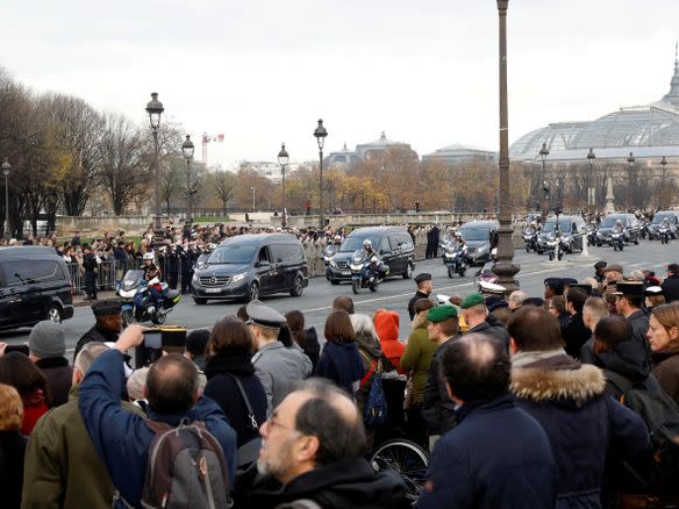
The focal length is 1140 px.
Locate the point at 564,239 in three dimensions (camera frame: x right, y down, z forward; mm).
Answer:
(11119, -718, 56222)

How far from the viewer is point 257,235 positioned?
1333 inches

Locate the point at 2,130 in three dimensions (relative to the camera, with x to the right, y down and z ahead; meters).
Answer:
(-20.59, -7.58, 69.50)

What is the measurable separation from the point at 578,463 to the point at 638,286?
4902mm

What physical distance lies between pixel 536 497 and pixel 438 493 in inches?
16.1

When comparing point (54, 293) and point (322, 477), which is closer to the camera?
point (322, 477)

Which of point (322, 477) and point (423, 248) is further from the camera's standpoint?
point (423, 248)

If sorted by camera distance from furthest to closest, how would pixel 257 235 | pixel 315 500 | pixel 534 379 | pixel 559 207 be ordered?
pixel 559 207
pixel 257 235
pixel 534 379
pixel 315 500

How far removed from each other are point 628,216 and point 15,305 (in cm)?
4876

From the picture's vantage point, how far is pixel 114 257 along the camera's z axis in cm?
3545

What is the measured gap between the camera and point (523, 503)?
457 cm

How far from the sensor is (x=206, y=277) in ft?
105

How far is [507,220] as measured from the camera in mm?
20681

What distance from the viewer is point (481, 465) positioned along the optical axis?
4.54m

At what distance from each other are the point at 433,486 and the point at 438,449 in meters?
0.15

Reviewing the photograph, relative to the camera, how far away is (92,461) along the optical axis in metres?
5.61

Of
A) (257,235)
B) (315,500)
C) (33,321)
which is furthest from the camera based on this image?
(257,235)

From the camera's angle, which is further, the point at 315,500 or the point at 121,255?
the point at 121,255

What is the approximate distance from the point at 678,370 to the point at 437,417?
1.93 m

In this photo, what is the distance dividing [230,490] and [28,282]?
19.8 meters

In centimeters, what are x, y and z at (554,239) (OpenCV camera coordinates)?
(1060, -72, 5619)

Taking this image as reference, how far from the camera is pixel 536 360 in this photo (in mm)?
5636

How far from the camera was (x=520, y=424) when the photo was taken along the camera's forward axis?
4686mm
